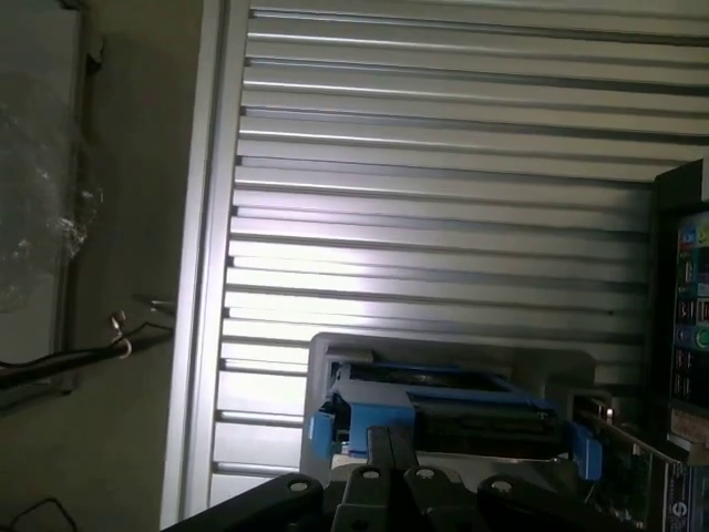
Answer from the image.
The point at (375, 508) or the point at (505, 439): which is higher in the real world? the point at (375, 508)
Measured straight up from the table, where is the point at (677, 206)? around 3.2 centimetres
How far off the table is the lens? around 33.6 centimetres
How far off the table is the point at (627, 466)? around 6.9 centimetres
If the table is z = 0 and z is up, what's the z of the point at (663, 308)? around 1.5 centimetres
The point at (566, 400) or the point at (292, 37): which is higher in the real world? the point at (566, 400)
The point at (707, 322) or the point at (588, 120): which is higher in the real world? the point at (707, 322)
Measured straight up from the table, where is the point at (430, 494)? around 23.5 centimetres
